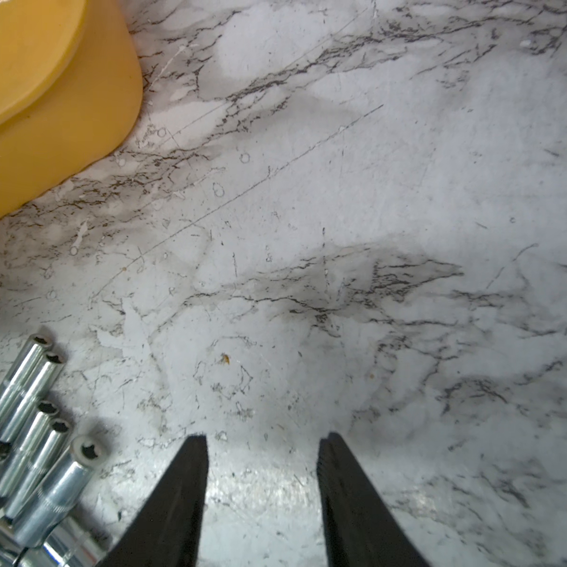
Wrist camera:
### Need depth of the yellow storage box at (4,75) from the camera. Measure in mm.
211 millimetres

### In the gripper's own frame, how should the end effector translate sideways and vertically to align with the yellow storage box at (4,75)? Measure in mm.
left 174 millimetres, then up 105 millimetres

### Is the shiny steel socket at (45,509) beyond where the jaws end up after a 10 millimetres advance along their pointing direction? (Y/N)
Y

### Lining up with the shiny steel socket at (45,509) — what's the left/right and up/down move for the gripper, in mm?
left 108 millimetres, then down 77 millimetres

